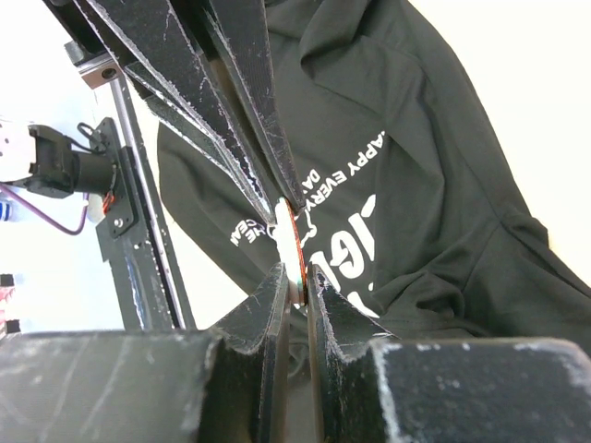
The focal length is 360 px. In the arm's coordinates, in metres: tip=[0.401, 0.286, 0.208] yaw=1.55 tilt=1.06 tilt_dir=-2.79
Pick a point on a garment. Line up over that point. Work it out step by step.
Garment: pixel (434, 185)
Where the gripper would land: (422, 262)
Gap right in the picture ~ 0.013 m
Gap up in the picture ~ 0.064 m
Picture right, in the arm's axes = (cos(yaw), sin(yaw)) = (cos(1.55), sin(1.55)) = (0.021, 1.000)
Picture up, in the arm's axes = (-sin(yaw), cos(yaw)) = (-1.000, 0.021)
Move = gap right * picture right + gap up * picture up = 0.013 * (0.021, 1.000) + 0.064 * (-1.000, 0.021) = (-0.064, 0.014) m
Target = tip + move = (0.401, 0.286) + (-0.064, 0.014) = (0.337, 0.300) m
Distance to move = sqrt((-0.064)**2 + 0.014**2) = 0.066 m
Already lined up (within 0.02 m)? 0.066 >= 0.02, so no
